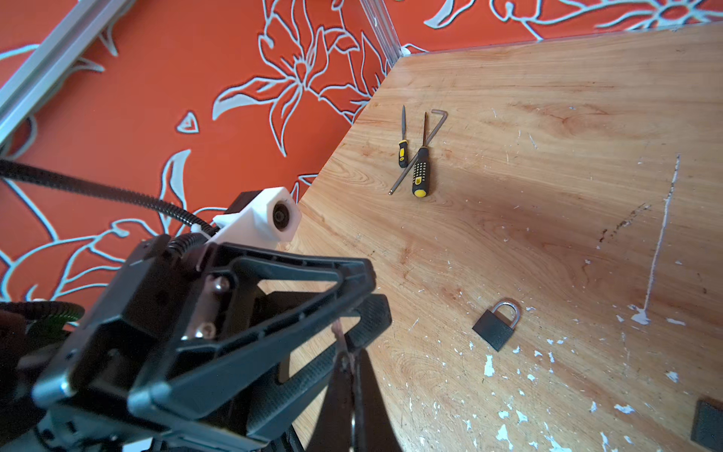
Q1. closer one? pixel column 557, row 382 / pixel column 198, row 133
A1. pixel column 557, row 382

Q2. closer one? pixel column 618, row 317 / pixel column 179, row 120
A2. pixel column 618, row 317

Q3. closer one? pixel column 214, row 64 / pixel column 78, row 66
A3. pixel column 78, row 66

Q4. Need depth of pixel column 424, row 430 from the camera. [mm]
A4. 282

